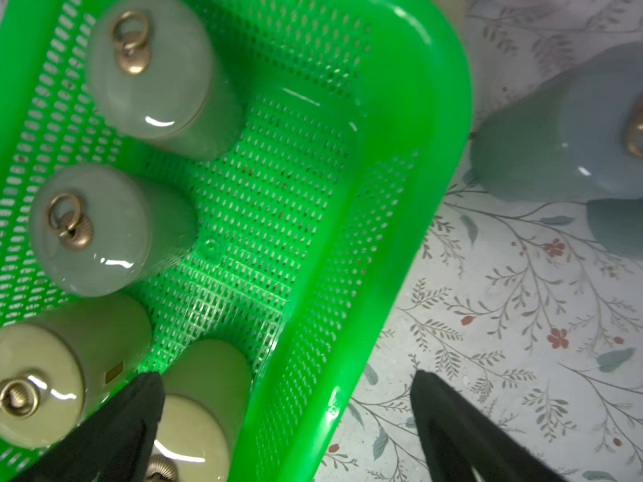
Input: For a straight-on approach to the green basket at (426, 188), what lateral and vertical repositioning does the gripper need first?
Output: Right: 0.077 meters / up: 0.043 meters.
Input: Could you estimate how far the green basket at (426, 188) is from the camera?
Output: About 0.151 meters.
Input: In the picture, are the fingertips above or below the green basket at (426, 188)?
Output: Below.
